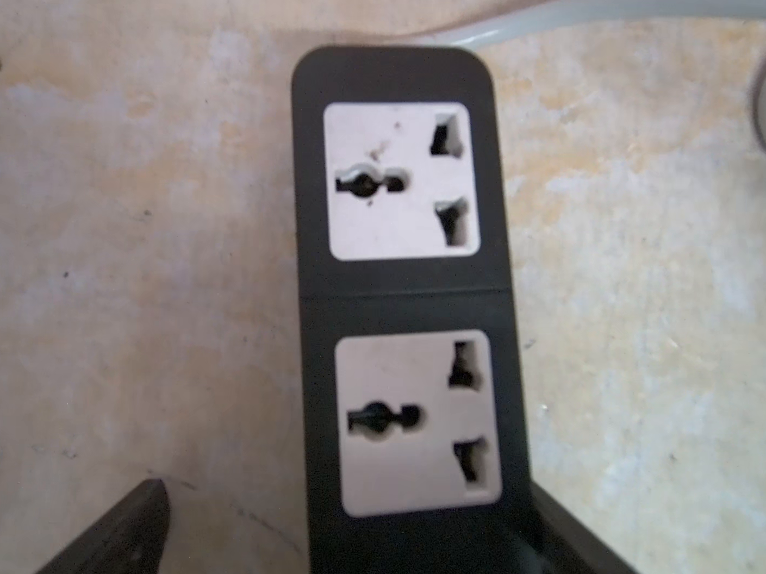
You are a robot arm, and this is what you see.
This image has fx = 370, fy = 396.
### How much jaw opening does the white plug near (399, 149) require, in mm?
about 35mm

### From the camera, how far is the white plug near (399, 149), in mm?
about 86mm

